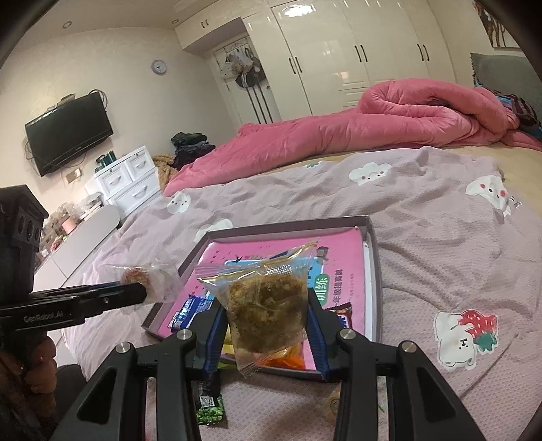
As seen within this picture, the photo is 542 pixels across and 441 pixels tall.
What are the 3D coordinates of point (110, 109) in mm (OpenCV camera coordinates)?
(-1495, -1101, 1367)

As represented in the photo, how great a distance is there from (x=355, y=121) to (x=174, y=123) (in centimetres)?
225.3

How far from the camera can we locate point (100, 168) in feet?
4.143

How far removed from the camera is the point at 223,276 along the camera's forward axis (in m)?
0.103

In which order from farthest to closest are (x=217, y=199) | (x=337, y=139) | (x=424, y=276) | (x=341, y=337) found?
(x=337, y=139), (x=217, y=199), (x=424, y=276), (x=341, y=337)

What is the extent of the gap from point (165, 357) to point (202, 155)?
228.1 centimetres

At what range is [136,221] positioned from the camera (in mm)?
594

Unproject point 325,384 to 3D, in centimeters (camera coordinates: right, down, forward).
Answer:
(5.2, 14.9, 14.8)

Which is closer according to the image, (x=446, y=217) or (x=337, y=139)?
(x=446, y=217)

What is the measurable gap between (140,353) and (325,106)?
8.860ft

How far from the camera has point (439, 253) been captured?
208mm

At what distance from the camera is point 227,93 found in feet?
9.898

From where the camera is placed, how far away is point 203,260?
0.374 m

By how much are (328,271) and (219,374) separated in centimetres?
18.9

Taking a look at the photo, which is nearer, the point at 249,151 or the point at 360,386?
the point at 360,386

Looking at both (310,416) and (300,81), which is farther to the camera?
(300,81)

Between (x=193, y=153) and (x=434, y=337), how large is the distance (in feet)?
7.438

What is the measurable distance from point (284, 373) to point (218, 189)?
1.792 feet

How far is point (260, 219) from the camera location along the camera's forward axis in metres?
0.439

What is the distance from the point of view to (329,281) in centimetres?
25.6

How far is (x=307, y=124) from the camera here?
711 millimetres

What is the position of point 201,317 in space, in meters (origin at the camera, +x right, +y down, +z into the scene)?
(-0.032, 0.044, 0.086)

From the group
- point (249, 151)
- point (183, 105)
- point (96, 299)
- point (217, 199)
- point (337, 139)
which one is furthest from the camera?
point (183, 105)
